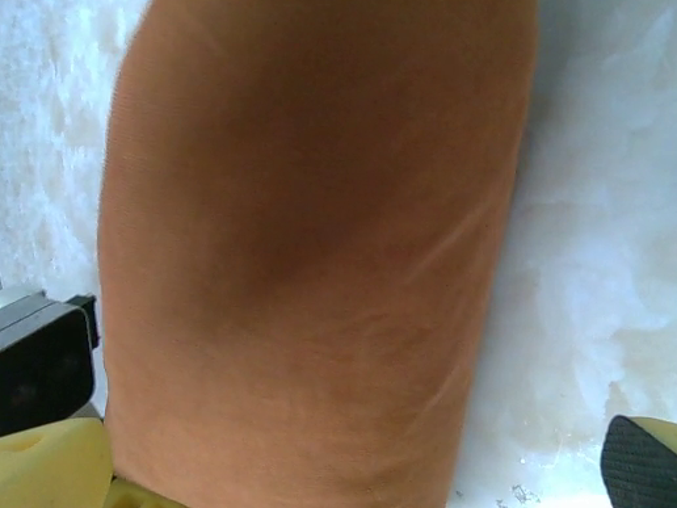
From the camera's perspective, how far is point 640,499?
0.082m

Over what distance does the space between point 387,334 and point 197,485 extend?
7.8cm

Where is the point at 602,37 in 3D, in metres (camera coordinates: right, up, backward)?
(0.080, 0.066, -0.152)

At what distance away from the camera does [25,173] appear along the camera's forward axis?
0.567m

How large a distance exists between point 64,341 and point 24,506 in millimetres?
131

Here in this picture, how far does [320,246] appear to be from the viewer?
0.391 feet

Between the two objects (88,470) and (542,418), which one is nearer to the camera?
(88,470)

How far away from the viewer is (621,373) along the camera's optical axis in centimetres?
16.3

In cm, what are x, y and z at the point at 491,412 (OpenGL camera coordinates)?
(6.0, -6.2, -19.9)

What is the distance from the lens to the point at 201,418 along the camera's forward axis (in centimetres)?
14.1

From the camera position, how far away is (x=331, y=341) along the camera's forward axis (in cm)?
12.8

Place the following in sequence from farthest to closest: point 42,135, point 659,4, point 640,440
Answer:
point 42,135
point 659,4
point 640,440

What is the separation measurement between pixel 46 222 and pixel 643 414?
1.832 ft

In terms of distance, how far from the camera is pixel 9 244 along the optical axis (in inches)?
25.84

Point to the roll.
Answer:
(316, 217)

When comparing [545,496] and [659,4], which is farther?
[545,496]

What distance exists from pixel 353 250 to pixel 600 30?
106 mm

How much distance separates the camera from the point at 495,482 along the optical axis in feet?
0.665
